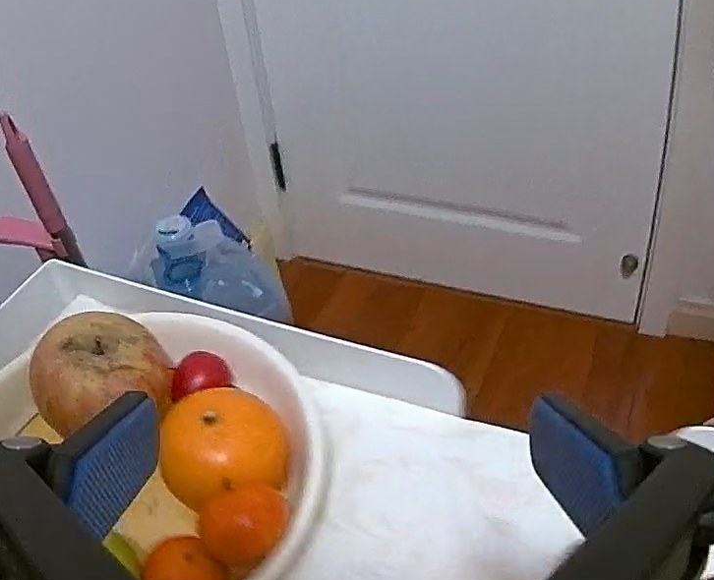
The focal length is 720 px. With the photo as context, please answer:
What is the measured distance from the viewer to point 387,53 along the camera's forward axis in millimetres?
1241

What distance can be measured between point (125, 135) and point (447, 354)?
72.9cm

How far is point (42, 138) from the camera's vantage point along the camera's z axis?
98.8 cm

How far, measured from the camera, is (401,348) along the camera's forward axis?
1.45 meters

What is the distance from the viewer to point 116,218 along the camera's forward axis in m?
1.19

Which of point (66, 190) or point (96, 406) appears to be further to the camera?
point (66, 190)

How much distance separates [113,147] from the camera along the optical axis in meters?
1.14

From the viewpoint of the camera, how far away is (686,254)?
1.26 meters

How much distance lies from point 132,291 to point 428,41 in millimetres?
917

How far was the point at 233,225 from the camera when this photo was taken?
145.7 centimetres

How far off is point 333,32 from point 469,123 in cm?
29.2

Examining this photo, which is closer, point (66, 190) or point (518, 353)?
point (66, 190)

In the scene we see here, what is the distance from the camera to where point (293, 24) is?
1.27 metres

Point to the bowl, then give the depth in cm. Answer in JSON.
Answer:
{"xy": [305, 413], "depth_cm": 34.6}

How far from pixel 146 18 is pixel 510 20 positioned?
23.71 inches

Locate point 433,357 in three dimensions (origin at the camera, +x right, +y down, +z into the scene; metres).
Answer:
(0.148, 0.131, 1.423)

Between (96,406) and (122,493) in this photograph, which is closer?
(122,493)

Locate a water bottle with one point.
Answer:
[196, 261]

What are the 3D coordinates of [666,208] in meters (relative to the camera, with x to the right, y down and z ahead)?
(0.546, -0.136, 1.209)
